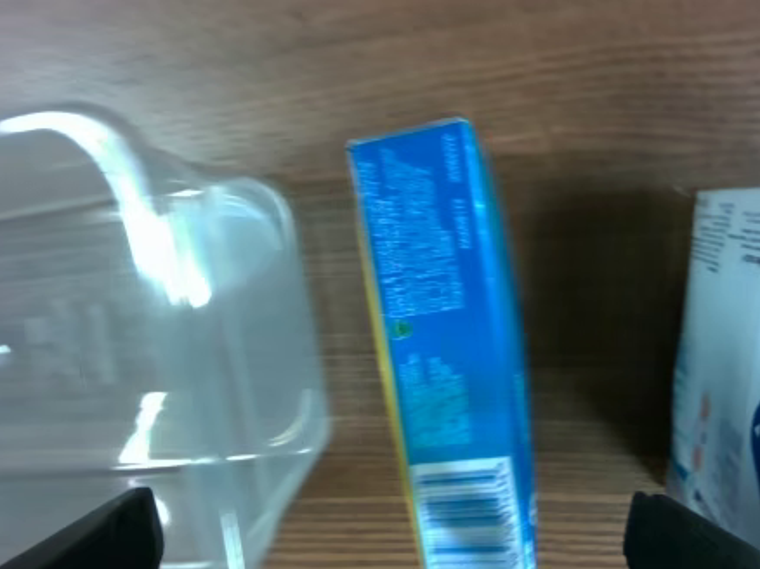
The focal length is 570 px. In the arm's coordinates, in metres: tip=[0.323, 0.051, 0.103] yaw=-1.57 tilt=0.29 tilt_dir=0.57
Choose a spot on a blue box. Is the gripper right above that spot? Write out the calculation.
Blue box: pixel (450, 344)
Spot straight below the gripper: (434, 429)
Offset right in the image ≈ 0.003 m
Offset up in the image ≈ 0.021 m
Image right, in the arm's axes = (cos(yaw), sin(yaw)) = (cos(-1.57), sin(-1.57)) = (0.001, -1.000)
Image up, in the arm's axes = (-sin(yaw), cos(yaw)) = (1.000, 0.001)
Move = offset right · image right + offset up · image up = 0.003 · (0.001, -1.000) + 0.021 · (1.000, 0.001) = (0.021, -0.003) m
Target = tip + move = (0.323, 0.051) + (0.021, -0.003) = (0.344, 0.048) m
Length of the move = √(0.021² + (-0.003)²) = 0.021 m
Lined up (within 0.02 m)? 0.021 ≥ 0.02, so no
